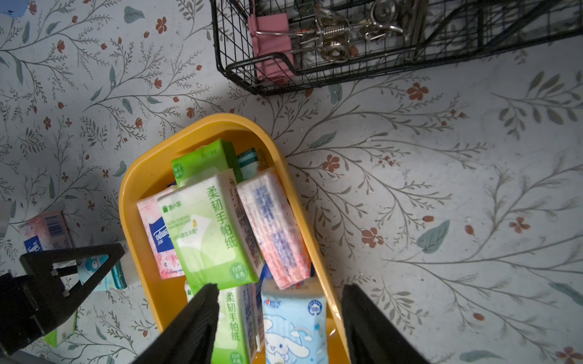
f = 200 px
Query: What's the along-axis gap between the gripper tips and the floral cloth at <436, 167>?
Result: Around 10.4 cm
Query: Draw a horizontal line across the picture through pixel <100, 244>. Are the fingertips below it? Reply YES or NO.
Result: YES
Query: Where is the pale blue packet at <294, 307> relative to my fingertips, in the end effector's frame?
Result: Right by 0.9 cm, then down by 6.7 cm, then forward by 3.8 cm
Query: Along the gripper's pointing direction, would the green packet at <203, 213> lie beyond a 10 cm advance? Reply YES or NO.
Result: NO
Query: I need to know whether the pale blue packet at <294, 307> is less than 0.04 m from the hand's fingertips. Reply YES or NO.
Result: NO
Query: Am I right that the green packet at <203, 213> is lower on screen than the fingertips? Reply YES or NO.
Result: NO
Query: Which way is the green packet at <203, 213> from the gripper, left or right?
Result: Left
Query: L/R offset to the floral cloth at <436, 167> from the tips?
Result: Right by 13.4 cm
